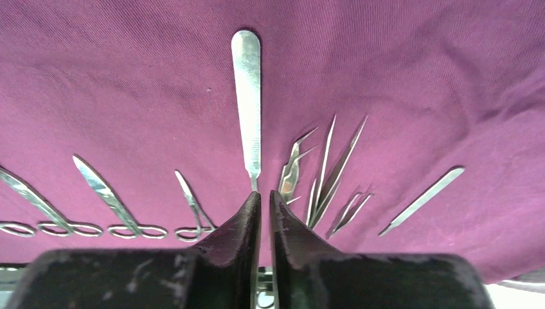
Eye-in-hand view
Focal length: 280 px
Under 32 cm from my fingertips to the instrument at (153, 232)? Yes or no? Yes
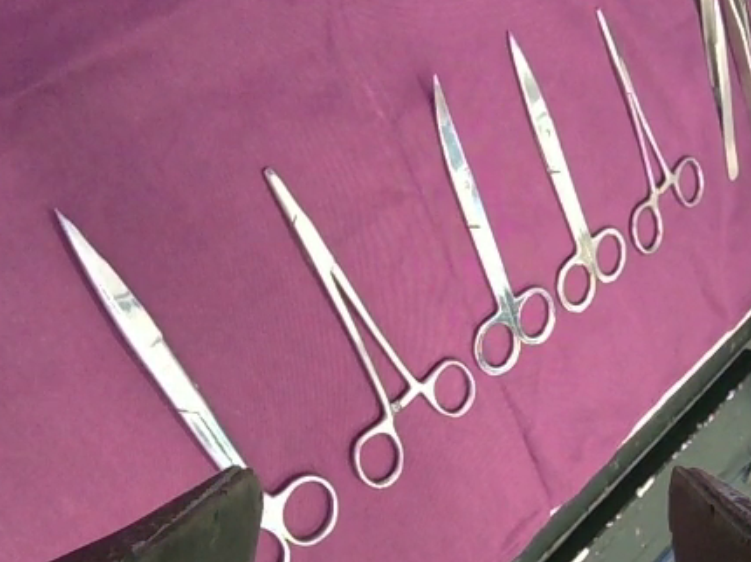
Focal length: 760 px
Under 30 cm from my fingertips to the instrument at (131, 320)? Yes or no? Yes
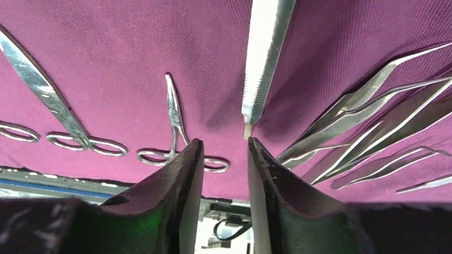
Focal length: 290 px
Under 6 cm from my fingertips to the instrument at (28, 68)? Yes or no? No
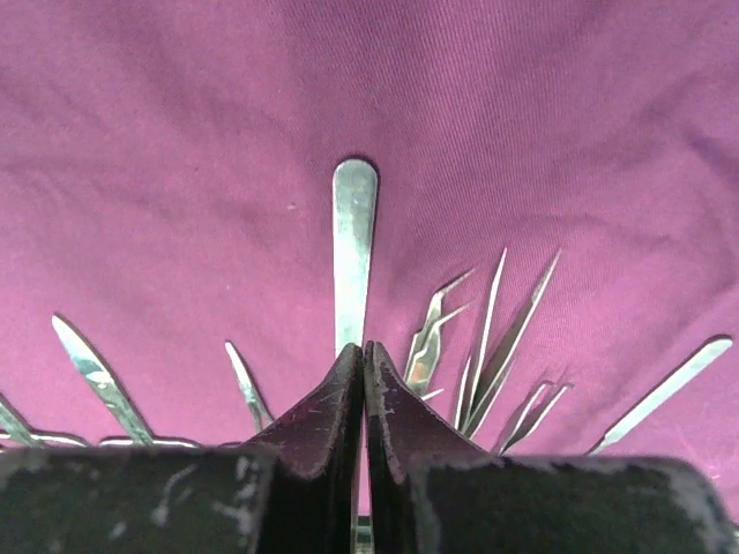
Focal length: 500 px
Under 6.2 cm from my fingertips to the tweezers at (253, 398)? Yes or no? No
